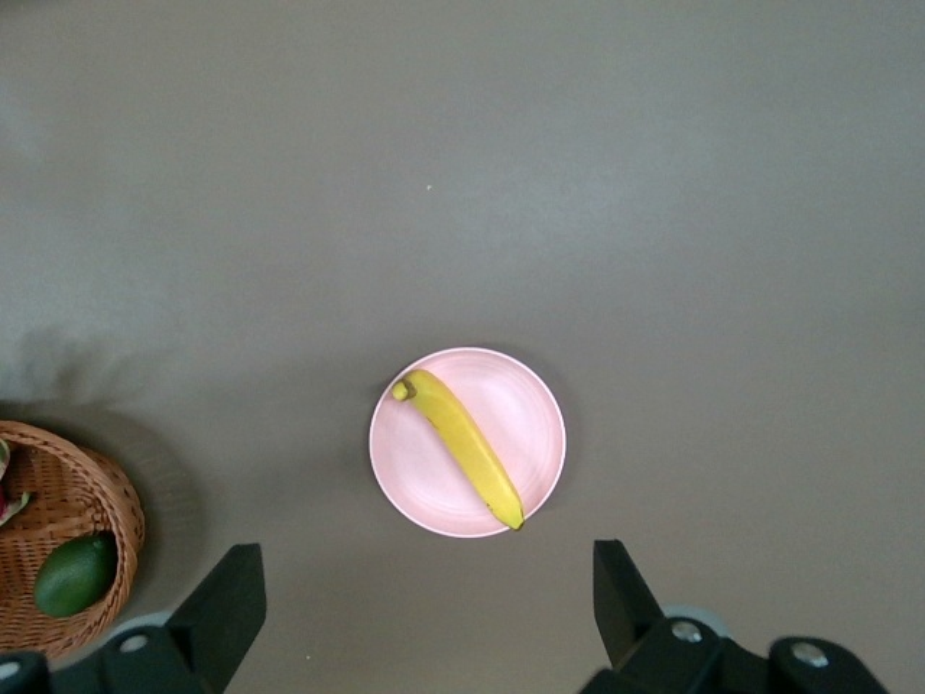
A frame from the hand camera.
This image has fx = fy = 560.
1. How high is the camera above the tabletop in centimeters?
The lens's height over the tabletop is 56.1 centimeters.
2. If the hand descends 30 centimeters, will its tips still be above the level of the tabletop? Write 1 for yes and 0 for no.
1
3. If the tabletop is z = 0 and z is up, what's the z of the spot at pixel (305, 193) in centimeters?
The spot at pixel (305, 193) is 0.0 centimeters above the tabletop.
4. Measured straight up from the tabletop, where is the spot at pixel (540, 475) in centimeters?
The spot at pixel (540, 475) is 1.5 centimeters above the tabletop.
